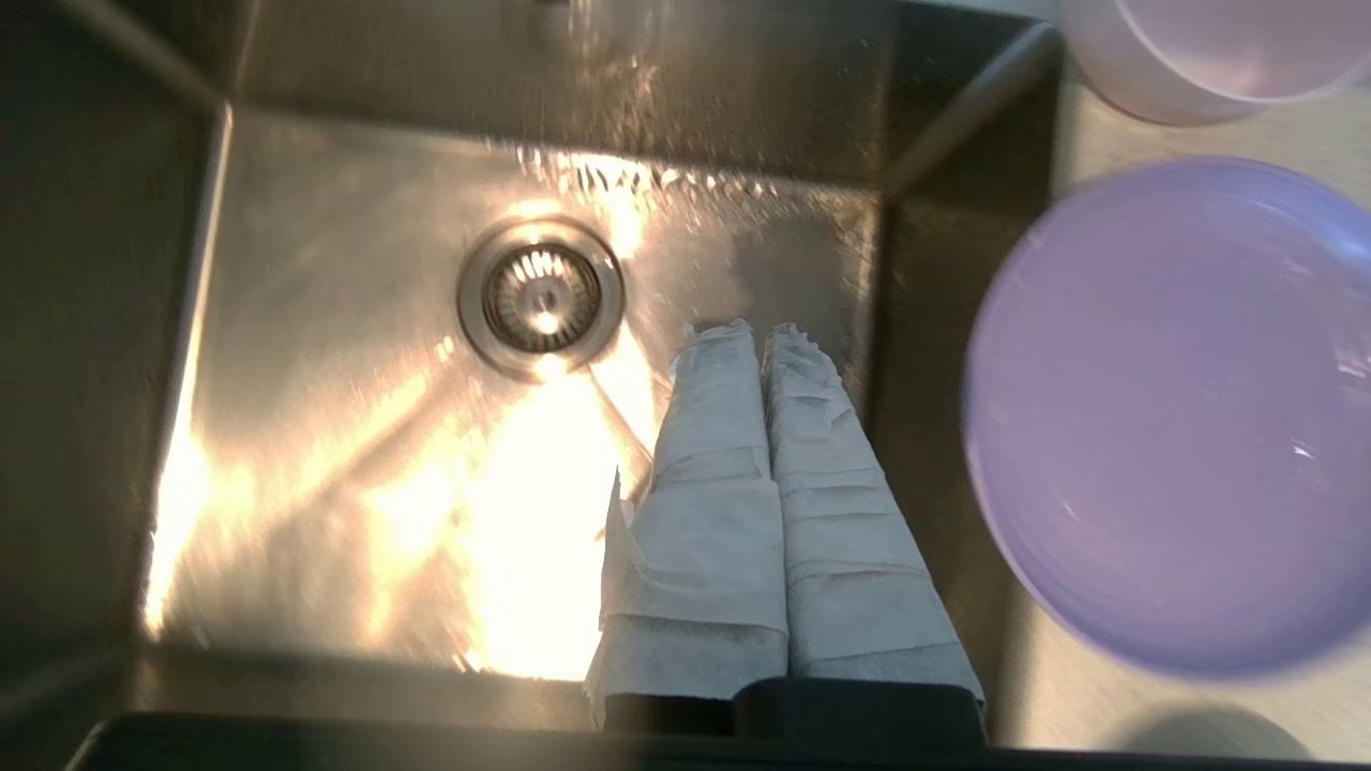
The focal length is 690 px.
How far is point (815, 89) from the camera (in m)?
0.400
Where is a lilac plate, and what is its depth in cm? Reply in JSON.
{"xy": [1178, 418], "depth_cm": 28.2}
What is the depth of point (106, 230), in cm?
41.7
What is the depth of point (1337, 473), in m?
0.281
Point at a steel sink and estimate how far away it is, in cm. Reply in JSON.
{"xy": [322, 450], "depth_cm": 48.2}
